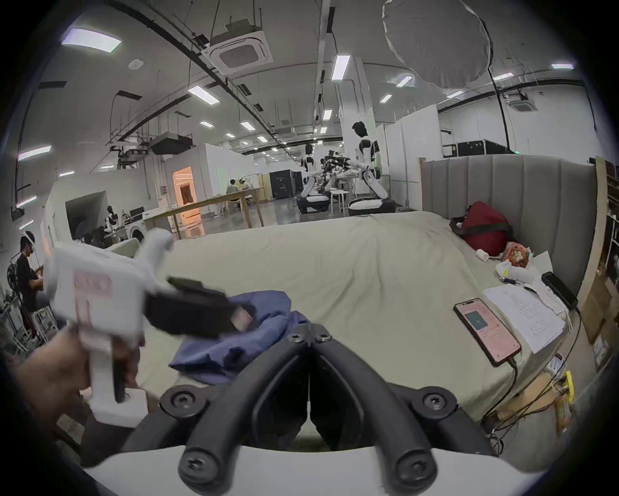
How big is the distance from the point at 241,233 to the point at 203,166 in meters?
6.864

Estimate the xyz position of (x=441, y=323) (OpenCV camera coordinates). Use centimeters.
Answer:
(24.7, 14.0, 26.6)

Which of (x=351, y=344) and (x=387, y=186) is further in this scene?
(x=387, y=186)

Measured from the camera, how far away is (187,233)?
470.3 centimetres

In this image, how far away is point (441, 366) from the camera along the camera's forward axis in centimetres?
18.8

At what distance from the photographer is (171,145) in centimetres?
481.0

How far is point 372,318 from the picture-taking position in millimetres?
322

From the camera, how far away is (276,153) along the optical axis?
7.505m

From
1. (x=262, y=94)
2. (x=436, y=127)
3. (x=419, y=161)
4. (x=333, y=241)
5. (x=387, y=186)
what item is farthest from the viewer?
(x=262, y=94)

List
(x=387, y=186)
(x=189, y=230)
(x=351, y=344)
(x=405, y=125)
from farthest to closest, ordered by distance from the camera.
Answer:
(x=189, y=230) > (x=387, y=186) > (x=405, y=125) > (x=351, y=344)

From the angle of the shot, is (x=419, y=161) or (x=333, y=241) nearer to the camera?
(x=333, y=241)

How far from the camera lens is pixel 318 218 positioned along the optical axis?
11.429 feet

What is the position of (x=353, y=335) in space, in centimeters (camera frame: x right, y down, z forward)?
(7.6, 15.2, 29.2)

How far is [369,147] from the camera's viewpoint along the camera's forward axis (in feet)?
7.085

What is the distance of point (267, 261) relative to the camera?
26.06 inches

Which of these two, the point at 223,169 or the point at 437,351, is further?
the point at 223,169

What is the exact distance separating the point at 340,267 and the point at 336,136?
8.580 metres

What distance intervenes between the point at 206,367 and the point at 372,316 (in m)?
0.310

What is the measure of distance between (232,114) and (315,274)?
9173mm

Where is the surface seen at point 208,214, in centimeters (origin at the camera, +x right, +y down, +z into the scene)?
(-412.5, -136.4, 667.8)

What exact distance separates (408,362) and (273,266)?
0.491m

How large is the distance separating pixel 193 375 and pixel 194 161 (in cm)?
815.7

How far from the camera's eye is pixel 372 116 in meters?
2.867
